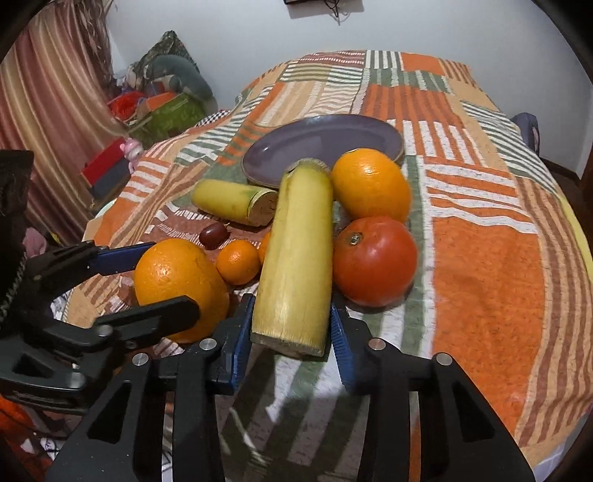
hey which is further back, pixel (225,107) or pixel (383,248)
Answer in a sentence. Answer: I'd go with pixel (225,107).
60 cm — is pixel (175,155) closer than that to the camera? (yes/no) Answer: Yes
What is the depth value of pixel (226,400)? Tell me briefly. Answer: About 9.8 cm from the camera.
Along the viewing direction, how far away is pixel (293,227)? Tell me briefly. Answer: About 11.5 cm from the camera.
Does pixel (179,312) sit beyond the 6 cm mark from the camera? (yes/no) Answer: Yes
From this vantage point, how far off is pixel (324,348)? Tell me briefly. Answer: Close to 9.4 cm.
